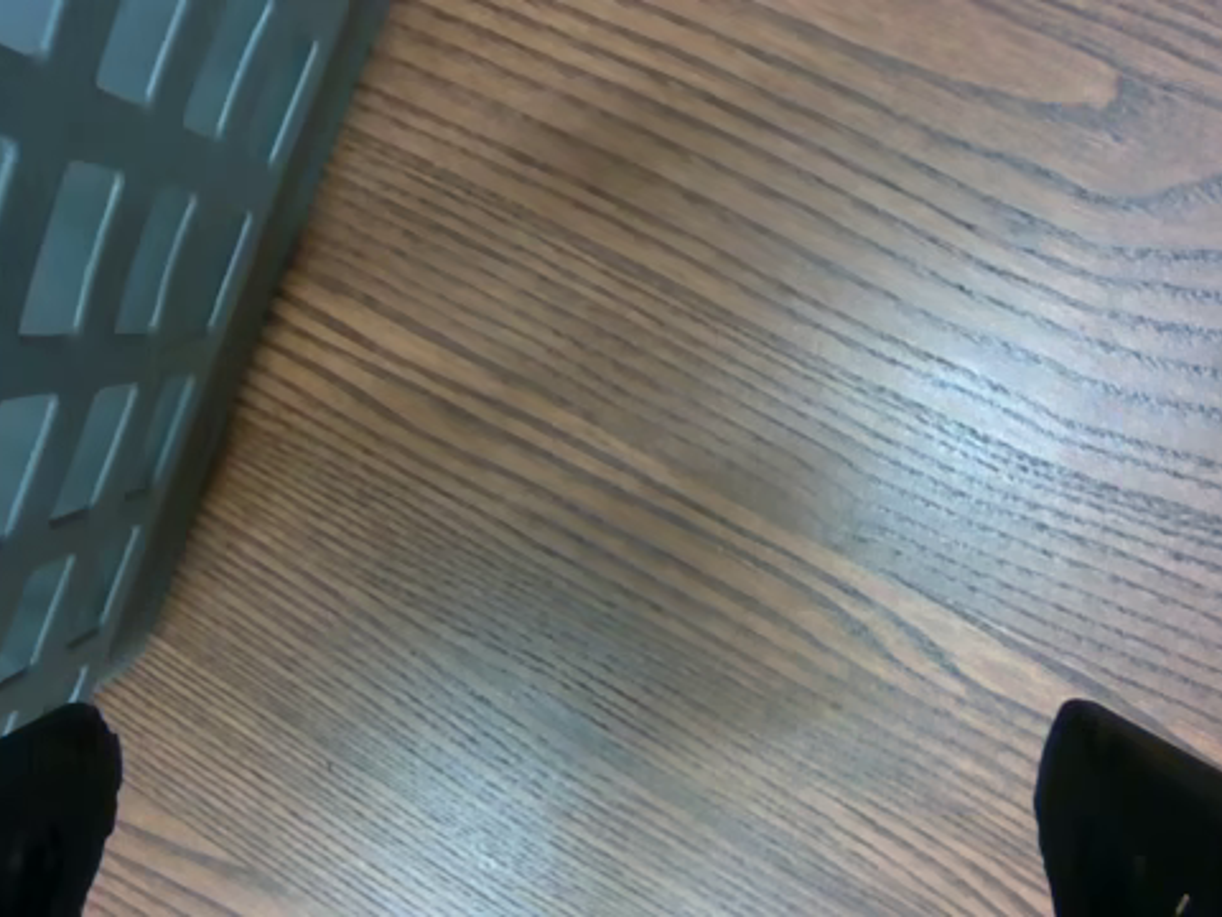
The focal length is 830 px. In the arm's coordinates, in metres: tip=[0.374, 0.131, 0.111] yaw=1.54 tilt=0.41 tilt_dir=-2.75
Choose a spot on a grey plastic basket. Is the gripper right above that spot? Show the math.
Grey plastic basket: at (29, 164)
Where the gripper would land: (634, 557)
Offset right in the picture: about -0.071 m
Offset up in the picture: about 0.072 m
Picture right, in the arm's axes = (cos(yaw), sin(yaw)) = (cos(1.54), sin(1.54)) = (0.031, 1.000)
Picture up, in the arm's axes = (-sin(yaw), cos(yaw)) = (-1.000, 0.031)
Move = offset right * picture right + offset up * picture up = -0.071 * (0.031, 1.000) + 0.072 * (-1.000, 0.031) = (-0.074, -0.069) m
Goal = tip + move = (0.374, 0.131) + (-0.074, -0.069) = (0.300, 0.062) m
Length of the move = sqrt((-0.074)^2 + (-0.069)^2) = 0.101 m
Lined up (within 0.02 m)? 0.101 >= 0.02, so no
